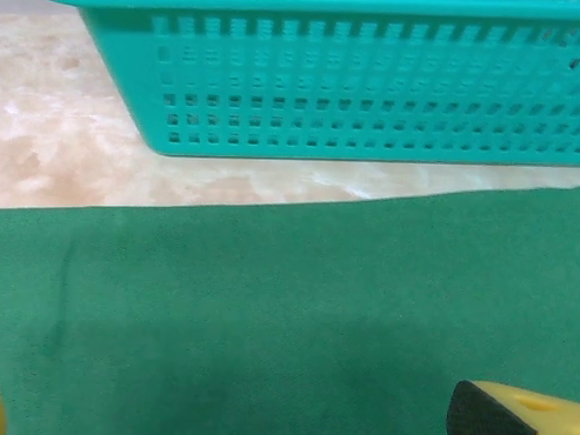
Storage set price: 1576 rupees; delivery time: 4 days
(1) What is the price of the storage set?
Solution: 1576 rupees
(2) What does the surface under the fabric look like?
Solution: It has a mottled, marble-like pattern in beige and pinkish tones.
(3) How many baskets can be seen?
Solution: There is one basket in view.
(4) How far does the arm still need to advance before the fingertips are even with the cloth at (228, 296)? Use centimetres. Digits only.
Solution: 10.0
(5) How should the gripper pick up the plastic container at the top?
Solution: Grip it by its rim and lift it slowly, keeping it level.
